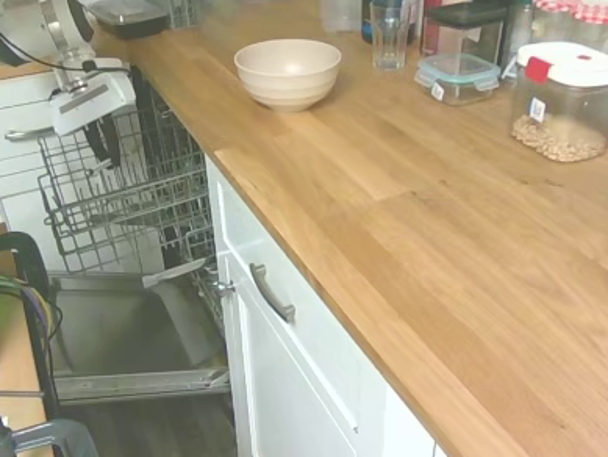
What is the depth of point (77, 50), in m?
1.181
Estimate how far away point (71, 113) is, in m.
1.221
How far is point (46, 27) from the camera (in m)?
1.086
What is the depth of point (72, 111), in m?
1.219
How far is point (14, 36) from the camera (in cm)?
107.0
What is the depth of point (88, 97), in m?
1.197
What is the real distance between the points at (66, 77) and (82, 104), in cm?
6.0
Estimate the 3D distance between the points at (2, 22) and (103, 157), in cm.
31.2
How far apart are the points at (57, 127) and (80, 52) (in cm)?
16.8
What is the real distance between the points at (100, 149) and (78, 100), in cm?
10.6
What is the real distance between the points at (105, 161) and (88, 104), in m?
0.119
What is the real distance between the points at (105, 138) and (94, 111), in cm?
5.6
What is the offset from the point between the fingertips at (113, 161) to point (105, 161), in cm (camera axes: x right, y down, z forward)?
-1.3, 0.0, -0.7
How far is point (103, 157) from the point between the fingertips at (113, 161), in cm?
2.0
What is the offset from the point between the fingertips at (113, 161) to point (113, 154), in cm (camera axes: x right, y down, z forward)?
0.4, -1.6, -1.3
